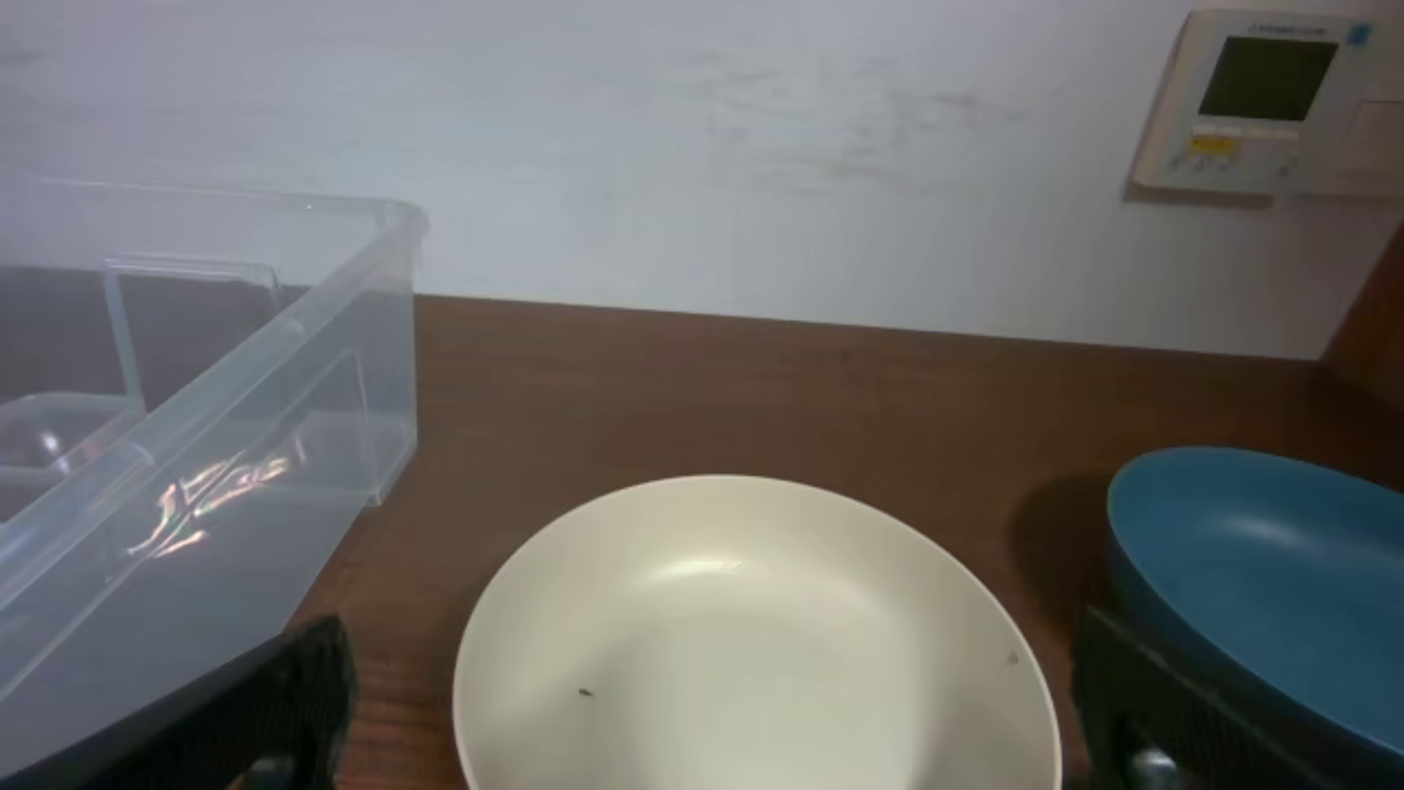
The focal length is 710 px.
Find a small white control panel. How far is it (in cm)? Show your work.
Pixel: (1258, 99)
Opposite edges: (1162, 94), (1354, 111)
Span in pixels = sqrt((1354 - 1162)**2 + (111 - 94)**2) = 193 px
Physical span ~ 14.8 cm
Depth = focal length * physical span / span in pixels = 710 * 14.8 / 193 = 54.4 cm
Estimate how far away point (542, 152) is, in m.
0.570
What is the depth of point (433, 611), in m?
0.316
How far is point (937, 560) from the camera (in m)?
0.298
